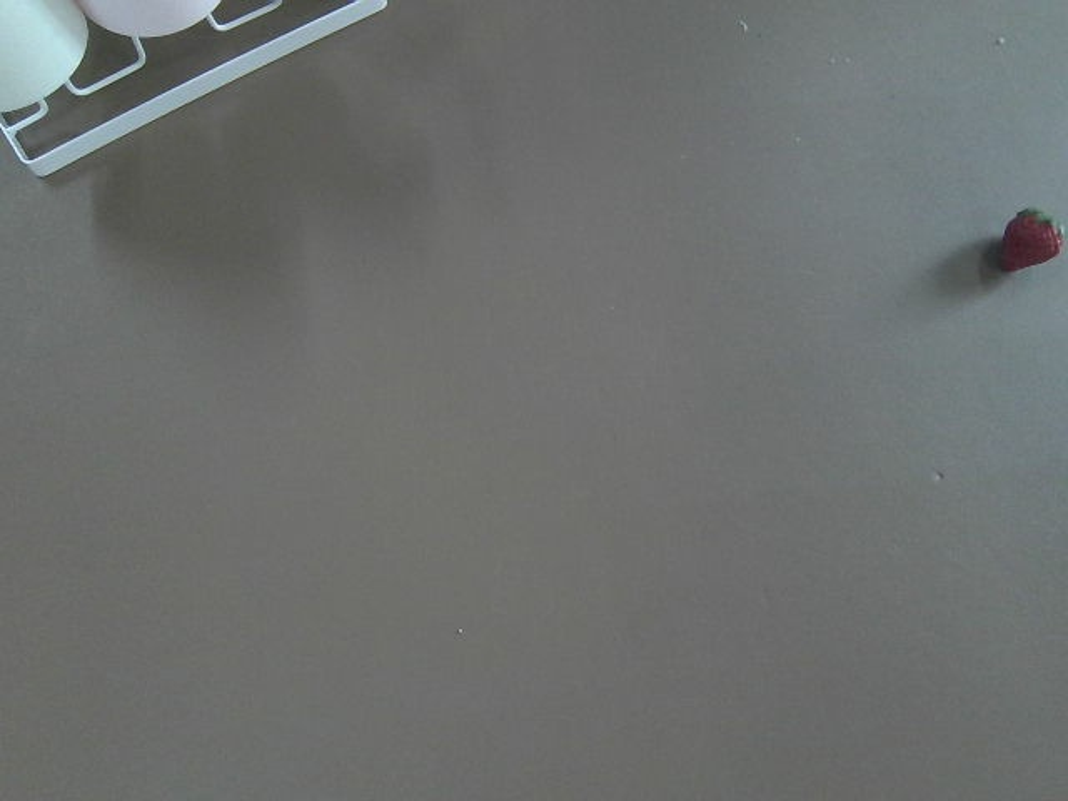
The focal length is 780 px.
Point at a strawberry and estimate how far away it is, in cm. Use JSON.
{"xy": [1032, 241], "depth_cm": 45.0}
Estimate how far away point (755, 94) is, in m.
0.49
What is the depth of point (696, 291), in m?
0.45
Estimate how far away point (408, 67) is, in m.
0.47
